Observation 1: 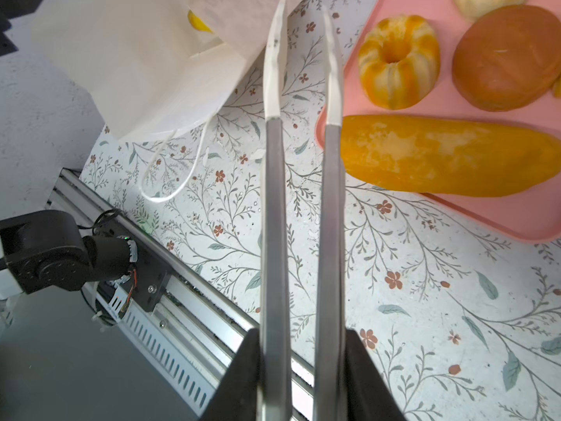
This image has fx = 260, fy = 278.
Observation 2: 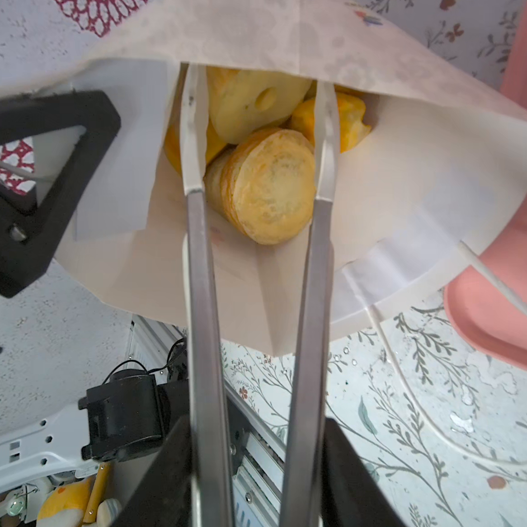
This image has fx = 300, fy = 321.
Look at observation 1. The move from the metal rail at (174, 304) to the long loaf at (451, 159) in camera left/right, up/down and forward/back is 32.1 centimeters right, 18.0 centimeters up and 15.5 centimeters back.
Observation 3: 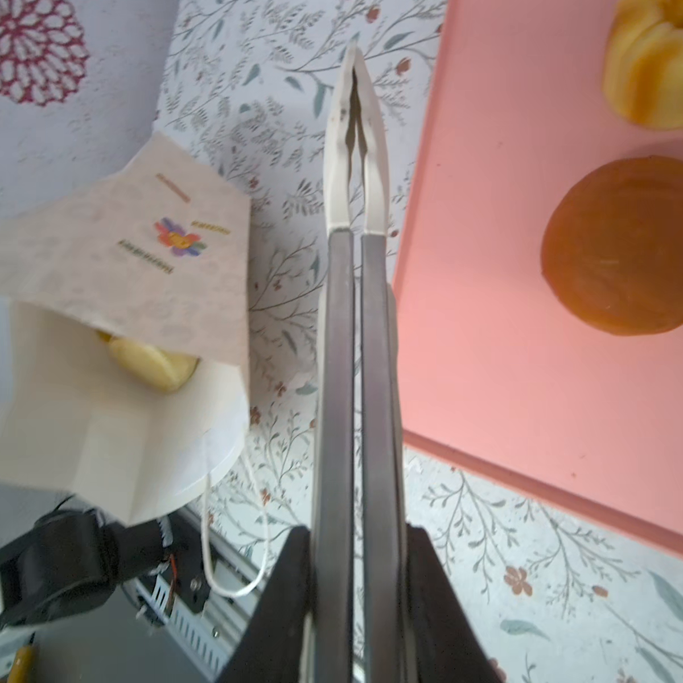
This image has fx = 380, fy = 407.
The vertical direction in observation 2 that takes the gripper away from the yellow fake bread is down.
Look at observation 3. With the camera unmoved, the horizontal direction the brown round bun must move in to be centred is left.
